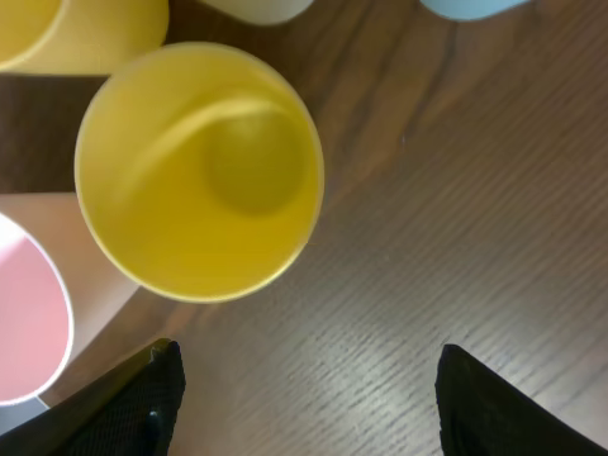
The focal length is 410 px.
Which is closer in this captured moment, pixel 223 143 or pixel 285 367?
pixel 223 143

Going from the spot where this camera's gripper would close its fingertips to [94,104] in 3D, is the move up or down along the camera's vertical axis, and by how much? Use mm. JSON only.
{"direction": "up", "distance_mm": 71}

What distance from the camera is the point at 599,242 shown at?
0.193 metres

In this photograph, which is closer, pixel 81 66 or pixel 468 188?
pixel 81 66

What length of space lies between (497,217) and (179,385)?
0.534 ft

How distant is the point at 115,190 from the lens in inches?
5.45

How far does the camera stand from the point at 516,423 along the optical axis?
61 millimetres

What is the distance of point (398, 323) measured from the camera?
21.2 centimetres

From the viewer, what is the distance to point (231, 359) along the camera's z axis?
0.227 meters

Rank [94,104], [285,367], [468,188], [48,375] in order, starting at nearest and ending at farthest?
[94,104] → [48,375] → [468,188] → [285,367]

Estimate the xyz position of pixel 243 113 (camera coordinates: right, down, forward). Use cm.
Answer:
(-2.8, -5.3, 19.0)

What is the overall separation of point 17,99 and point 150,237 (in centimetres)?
13.3

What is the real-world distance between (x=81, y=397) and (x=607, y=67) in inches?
8.82

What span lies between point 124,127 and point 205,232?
0.173ft

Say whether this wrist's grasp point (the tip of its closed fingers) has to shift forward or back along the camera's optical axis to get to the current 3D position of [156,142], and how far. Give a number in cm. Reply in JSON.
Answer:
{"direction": "forward", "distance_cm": 6.3}

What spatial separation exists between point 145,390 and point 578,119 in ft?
0.664

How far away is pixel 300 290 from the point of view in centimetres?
21.4

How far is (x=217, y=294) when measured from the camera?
0.130 m

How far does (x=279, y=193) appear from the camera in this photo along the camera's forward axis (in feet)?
0.650

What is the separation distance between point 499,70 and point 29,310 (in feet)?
0.751

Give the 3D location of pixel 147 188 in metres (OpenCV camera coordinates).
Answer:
(-0.058, -0.015, 0.153)

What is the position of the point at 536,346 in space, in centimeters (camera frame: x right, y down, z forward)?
(11.8, 6.0, 20.7)

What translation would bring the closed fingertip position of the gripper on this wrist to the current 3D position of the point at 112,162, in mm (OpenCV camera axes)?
(-64, -56, 43)

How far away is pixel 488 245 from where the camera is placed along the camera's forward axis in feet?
0.653

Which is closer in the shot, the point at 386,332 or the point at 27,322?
the point at 27,322

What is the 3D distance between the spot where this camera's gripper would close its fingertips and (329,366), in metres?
0.134

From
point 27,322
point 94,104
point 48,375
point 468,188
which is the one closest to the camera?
point 94,104
